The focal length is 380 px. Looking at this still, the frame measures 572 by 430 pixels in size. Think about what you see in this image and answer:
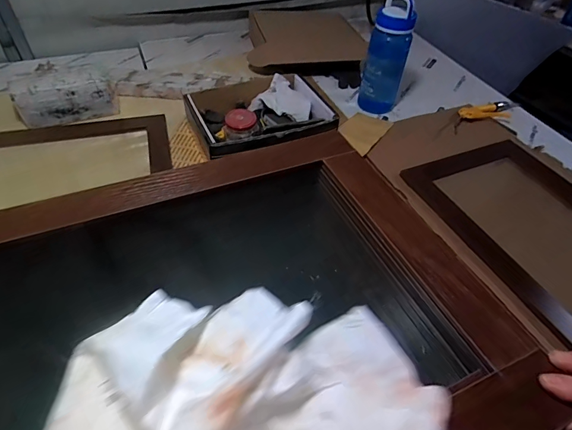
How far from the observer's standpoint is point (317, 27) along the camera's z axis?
122.3 centimetres

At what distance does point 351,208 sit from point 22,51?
1.26 meters

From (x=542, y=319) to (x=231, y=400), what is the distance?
2.075 feet

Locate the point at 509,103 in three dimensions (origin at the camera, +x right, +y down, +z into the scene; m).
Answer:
(0.677, -0.338, 1.139)

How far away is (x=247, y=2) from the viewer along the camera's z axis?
4.323 ft

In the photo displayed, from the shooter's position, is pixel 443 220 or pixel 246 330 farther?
pixel 443 220

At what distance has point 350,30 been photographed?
126.8 cm

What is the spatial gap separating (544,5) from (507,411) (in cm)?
211.8

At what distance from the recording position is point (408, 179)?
0.85 m

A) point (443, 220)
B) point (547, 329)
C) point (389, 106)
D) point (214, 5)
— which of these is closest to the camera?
point (547, 329)

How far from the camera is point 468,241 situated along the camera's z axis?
2.418ft

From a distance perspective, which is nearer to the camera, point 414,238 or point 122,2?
point 414,238

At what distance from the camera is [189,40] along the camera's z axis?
1.33 m

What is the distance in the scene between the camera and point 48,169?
2.682 feet

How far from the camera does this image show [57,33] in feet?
3.82

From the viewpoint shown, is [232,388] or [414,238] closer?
[232,388]

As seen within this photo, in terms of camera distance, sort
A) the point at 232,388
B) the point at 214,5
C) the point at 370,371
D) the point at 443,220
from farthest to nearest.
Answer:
the point at 214,5, the point at 443,220, the point at 370,371, the point at 232,388

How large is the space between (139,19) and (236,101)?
1.836ft

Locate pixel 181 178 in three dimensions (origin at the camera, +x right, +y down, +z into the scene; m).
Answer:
(-0.110, -0.038, 0.397)

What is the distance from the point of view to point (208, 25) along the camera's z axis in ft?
4.36

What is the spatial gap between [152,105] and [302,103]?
0.42 m

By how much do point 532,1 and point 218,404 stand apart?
2127 millimetres

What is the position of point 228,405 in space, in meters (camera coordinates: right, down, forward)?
(-0.031, 0.103, 0.207)
